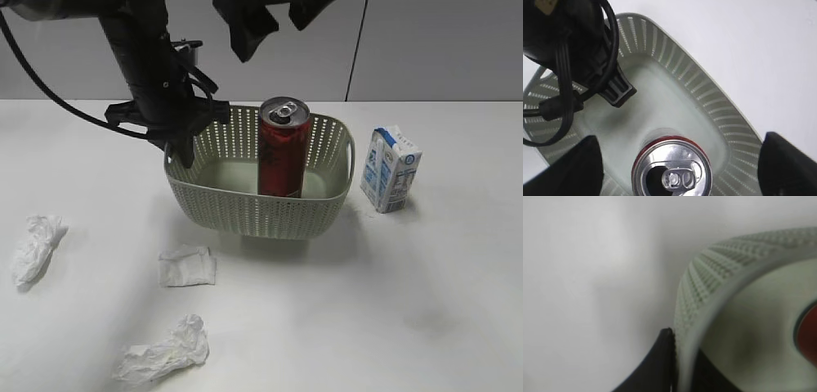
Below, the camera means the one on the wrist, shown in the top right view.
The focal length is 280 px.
end effector advance needed to reach the basket located at x=690, y=93: 23.2 cm.
side shift to align with the basket located at x=690, y=93: Right 1.4 cm.
